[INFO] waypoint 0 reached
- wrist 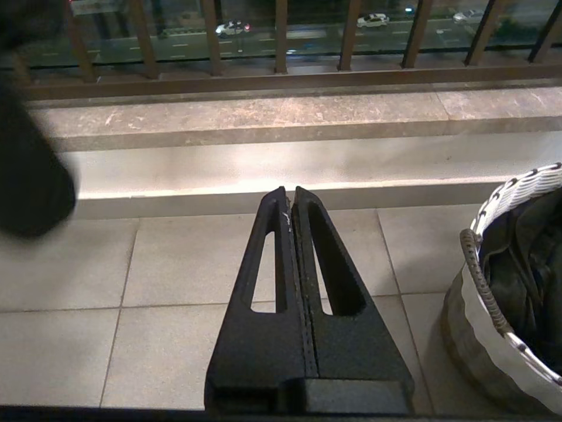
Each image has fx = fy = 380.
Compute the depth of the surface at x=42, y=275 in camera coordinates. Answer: 32.1 inches
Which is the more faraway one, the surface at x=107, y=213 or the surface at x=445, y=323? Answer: the surface at x=107, y=213
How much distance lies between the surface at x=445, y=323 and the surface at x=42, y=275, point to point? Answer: 33.2 inches
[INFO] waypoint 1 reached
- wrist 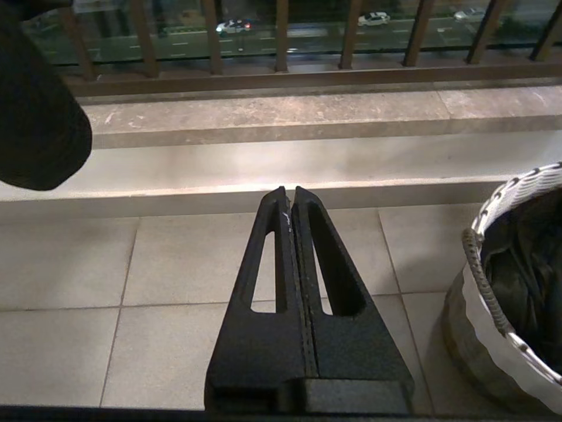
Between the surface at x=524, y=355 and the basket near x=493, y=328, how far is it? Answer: 1.7 inches
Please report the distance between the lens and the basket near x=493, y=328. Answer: 18.6 inches
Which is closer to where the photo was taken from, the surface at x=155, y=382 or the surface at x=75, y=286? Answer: the surface at x=155, y=382
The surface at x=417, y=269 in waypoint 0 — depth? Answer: 33.5 inches
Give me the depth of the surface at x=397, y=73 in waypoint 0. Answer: 30.0 inches
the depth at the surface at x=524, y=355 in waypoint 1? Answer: 17.2 inches
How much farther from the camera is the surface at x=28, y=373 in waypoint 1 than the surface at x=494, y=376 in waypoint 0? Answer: 5.4 inches
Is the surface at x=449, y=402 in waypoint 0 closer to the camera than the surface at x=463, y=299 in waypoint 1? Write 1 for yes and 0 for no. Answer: 0
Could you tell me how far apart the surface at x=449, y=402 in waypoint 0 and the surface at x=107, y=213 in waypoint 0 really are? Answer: 31.9 inches
